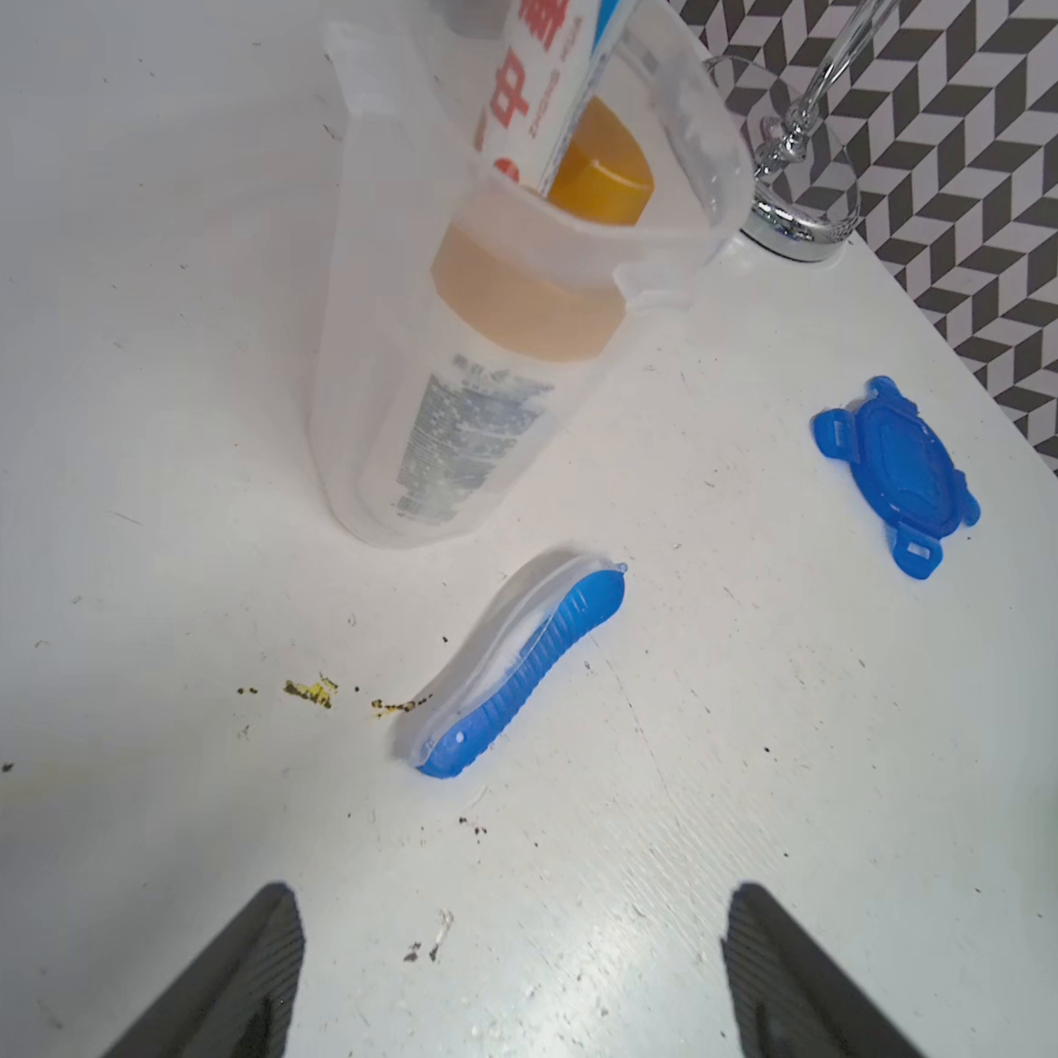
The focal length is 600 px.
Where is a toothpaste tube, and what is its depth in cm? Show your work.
Pixel: (569, 13)
Edge pixels: (505, 43), (595, 87)
Span in the image = √((595 - 505)² + (87 - 43)²) = 100 px
Real span ≈ 1.8 cm
Depth = focal length · real span / span in the image = 600 · 1.8 / 100 = 10.8 cm
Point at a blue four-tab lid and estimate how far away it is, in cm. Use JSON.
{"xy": [910, 482], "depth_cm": 35.4}
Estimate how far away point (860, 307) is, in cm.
41.8
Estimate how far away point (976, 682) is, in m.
0.323
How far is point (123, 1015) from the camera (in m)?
0.148
